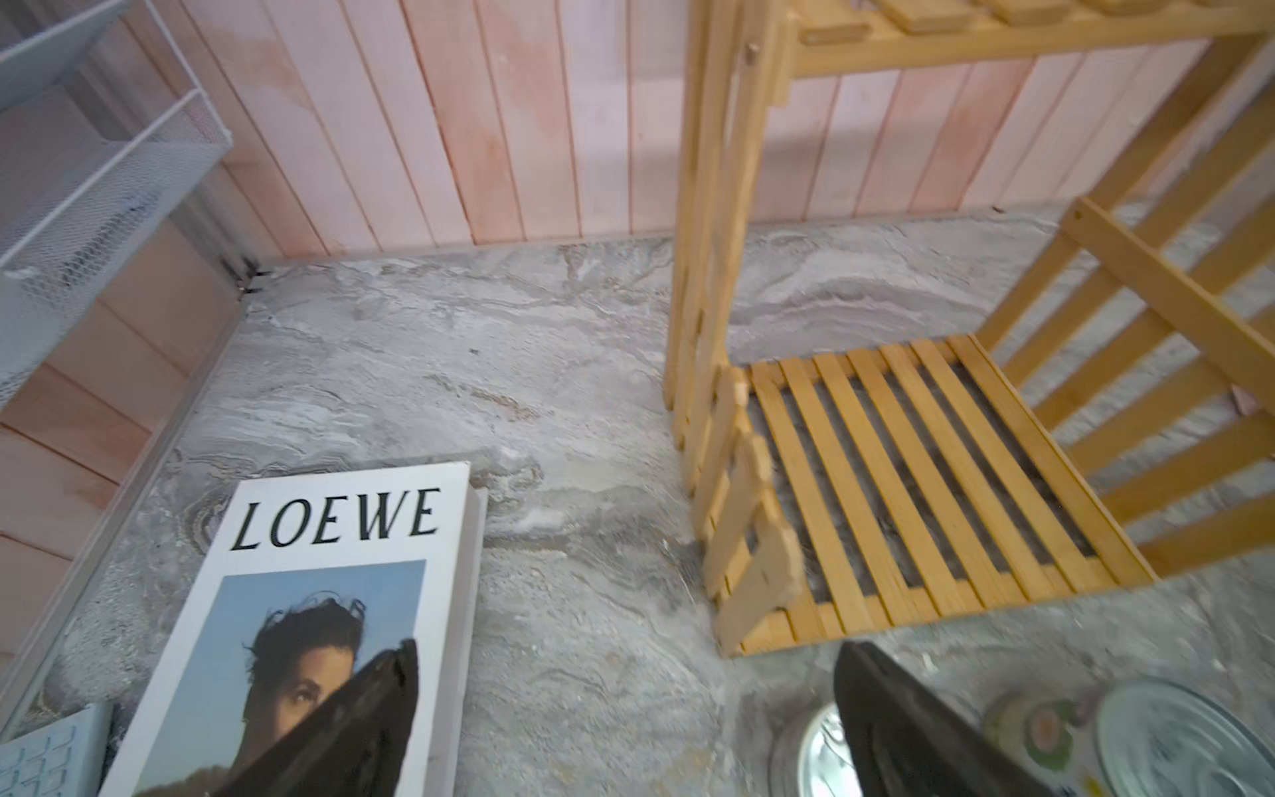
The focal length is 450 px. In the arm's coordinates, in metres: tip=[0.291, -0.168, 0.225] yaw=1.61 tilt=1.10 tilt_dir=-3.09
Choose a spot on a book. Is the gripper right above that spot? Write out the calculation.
Book: pixel (339, 571)
Spot straight below the gripper: (636, 722)
Error right in the picture ≈ -0.187 m
Error up in the picture ≈ 0.073 m
Picture right, in the arm's axes = (cos(yaw), sin(yaw)) = (cos(1.61), sin(1.61)) = (-0.039, 0.999)
Picture up, in the arm's axes = (-sin(yaw), cos(yaw)) = (-0.999, -0.039)
Move = error right × picture right + error up × picture up = -0.187 × (-0.039, 0.999) + 0.073 × (-0.999, -0.039) = (-0.066, -0.190) m
Goal = tip + move = (0.291, -0.168) + (-0.066, -0.190) = (0.225, -0.358) m
Distance to move = √((-0.066)² + (-0.190)²) = 0.201 m
Lined up (within 0.02 m)? 0.201 ≥ 0.02, so no
